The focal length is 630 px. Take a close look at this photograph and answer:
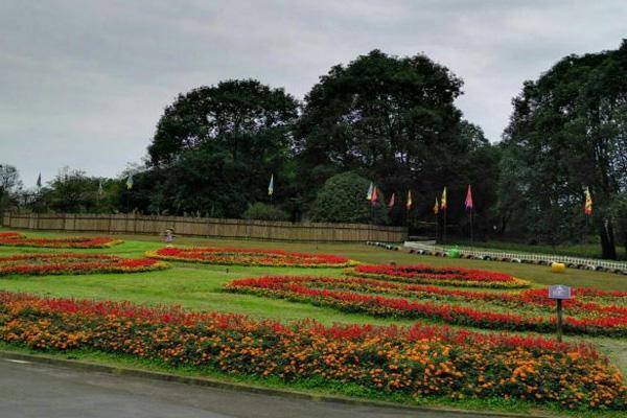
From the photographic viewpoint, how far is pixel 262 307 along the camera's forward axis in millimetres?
15977

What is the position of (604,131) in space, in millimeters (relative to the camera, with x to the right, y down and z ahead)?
(20357, -5446, 44000)

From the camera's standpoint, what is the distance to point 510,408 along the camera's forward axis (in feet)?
27.4

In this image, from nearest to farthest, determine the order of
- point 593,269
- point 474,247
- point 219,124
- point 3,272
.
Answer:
point 3,272 → point 593,269 → point 474,247 → point 219,124

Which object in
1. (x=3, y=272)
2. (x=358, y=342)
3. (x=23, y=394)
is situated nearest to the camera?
(x=23, y=394)

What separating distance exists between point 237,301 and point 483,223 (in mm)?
61086

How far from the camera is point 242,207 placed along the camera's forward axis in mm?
67750

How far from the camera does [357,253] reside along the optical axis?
134 feet

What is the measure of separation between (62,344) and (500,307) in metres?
11.7

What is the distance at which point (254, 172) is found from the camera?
68938mm

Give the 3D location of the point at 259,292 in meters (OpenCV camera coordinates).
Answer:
(-1.57, 2.42, 18.31)

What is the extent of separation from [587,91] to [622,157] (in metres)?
5.60

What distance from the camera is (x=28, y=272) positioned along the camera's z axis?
21.5 m

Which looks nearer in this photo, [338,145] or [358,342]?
[358,342]

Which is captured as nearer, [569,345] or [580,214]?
[569,345]

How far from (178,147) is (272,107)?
463 inches

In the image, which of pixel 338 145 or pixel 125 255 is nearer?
pixel 125 255

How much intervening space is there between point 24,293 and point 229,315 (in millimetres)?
6449

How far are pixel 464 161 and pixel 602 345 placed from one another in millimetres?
53920

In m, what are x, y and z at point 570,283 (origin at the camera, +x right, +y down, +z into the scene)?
(10.42, 3.03, 25.55)

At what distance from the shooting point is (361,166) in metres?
65.1

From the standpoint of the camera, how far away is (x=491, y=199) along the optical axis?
71.4 meters

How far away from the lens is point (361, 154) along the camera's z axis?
64.7m
